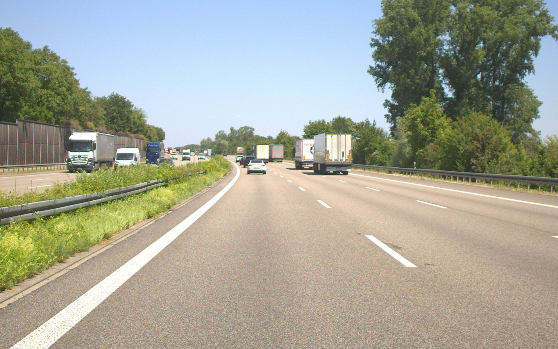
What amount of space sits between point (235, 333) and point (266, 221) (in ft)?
53.3

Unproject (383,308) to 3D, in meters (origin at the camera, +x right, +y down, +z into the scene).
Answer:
(1.09, 1.41, 10.27)

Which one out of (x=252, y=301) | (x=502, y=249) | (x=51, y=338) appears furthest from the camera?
(x=502, y=249)

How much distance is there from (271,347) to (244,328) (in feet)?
3.29

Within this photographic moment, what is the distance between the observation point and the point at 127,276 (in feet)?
42.4

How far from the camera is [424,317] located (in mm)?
9717

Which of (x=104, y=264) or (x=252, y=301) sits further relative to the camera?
(x=104, y=264)

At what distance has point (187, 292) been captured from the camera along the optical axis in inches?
455

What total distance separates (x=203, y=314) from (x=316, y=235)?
10134 millimetres

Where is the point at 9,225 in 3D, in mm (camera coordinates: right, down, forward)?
(-4472, 907, 16659)

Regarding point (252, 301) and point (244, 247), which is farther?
point (244, 247)

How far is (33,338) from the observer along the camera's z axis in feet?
27.7

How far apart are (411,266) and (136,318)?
18.4 feet

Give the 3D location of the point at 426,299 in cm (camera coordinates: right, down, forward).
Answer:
(163, 140, 1090)

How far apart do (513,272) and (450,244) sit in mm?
4364

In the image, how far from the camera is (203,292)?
11.5 meters

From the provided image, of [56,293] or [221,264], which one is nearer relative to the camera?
[56,293]

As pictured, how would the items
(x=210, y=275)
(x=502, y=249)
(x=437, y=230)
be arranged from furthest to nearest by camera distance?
(x=437, y=230) → (x=502, y=249) → (x=210, y=275)

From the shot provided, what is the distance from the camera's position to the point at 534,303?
1076 cm

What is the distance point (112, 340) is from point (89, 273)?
5.00 meters

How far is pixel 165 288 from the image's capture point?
11789mm

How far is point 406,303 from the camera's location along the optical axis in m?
10.7

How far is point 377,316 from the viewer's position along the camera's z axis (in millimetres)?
9669
